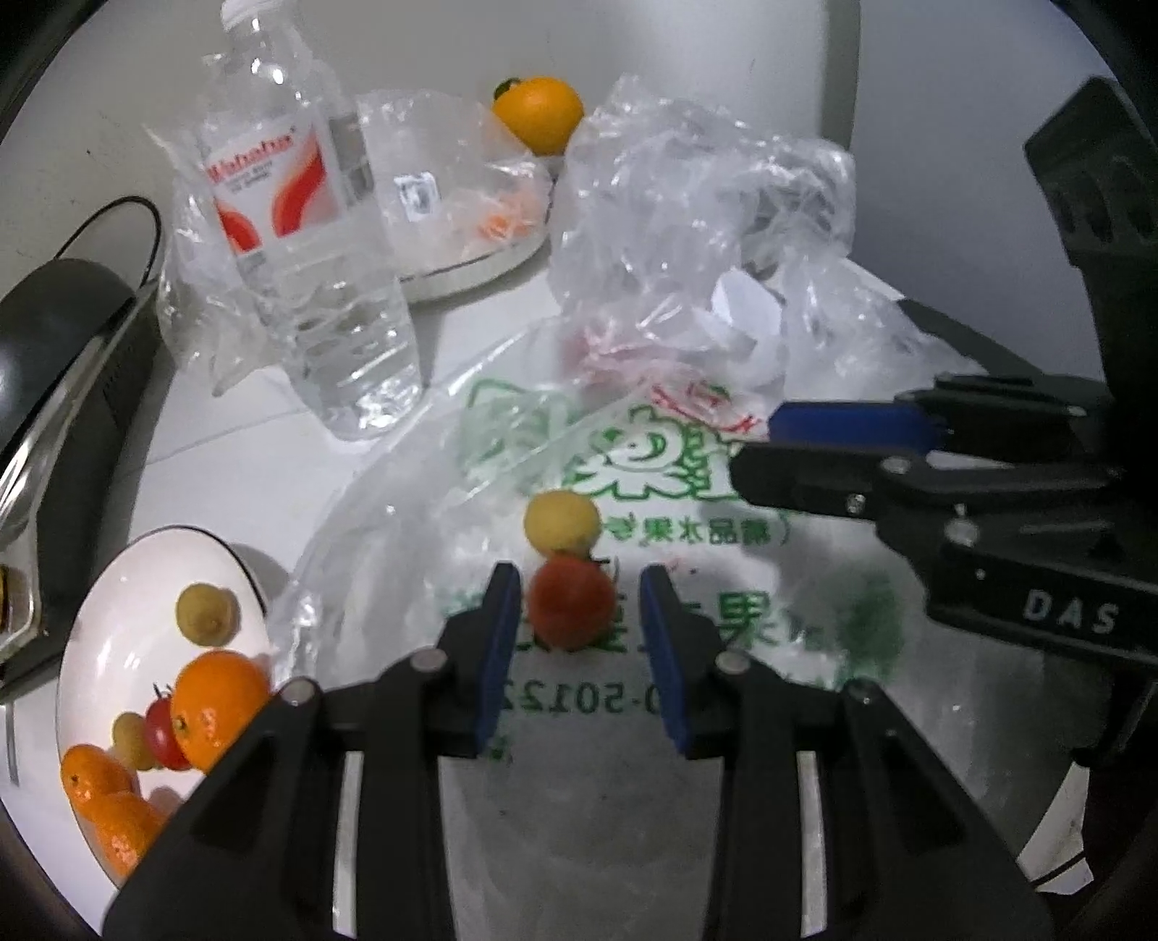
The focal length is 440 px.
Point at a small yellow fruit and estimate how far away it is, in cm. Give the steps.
Position in the image: (561, 520)
Edge pixels: (524, 522), (601, 524)
Size in pixels = √((601 - 524)² + (524 - 522)²) = 77 px
Actual size ≈ 2.7 cm
Distance from the camera = focal length × actual size / size in pixels = 440 × 2.7 / 77 = 15.4 cm
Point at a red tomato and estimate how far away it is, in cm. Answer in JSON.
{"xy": [572, 599], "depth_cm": 12.6}
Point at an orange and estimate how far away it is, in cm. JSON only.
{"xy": [239, 694], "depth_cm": 8.7}
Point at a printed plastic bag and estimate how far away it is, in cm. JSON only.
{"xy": [460, 191], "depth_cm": 24.1}
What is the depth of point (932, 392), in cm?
10.6
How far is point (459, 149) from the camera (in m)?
0.229
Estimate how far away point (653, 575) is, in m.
0.113
